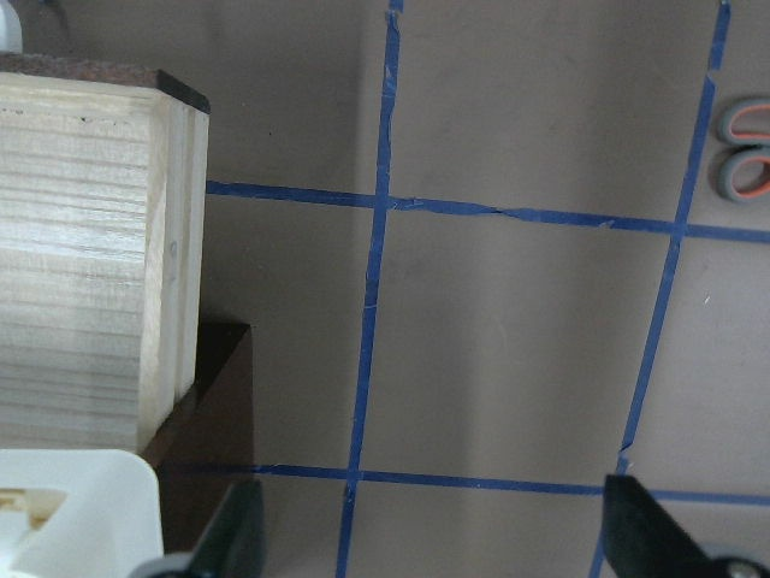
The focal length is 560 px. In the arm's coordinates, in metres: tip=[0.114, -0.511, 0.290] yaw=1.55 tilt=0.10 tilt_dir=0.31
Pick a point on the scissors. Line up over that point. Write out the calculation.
Scissors: at (744, 137)
Where the gripper would land: (391, 287)
Gap right in the image ≈ 0.267 m
Gap up in the image ≈ 0.111 m
Image right, in the arm's axes = (cos(yaw), sin(yaw)) = (cos(1.55), sin(1.55)) = (0.021, 1.000)
Image up, in the arm's axes = (-sin(yaw), cos(yaw)) = (-1.000, 0.021)
Move = gap right × image right + gap up × image up = 0.267 × (0.021, 1.000) + 0.111 × (-1.000, 0.021) = (-0.105, 0.269) m
Target = tip + move = (0.114, -0.511) + (-0.105, 0.269) = (0.009, -0.242) m
Distance to move = √((-0.105)² + 0.269²) = 0.289 m
Already lined up (within 0.02 m)? 0.289 ≥ 0.02, so no
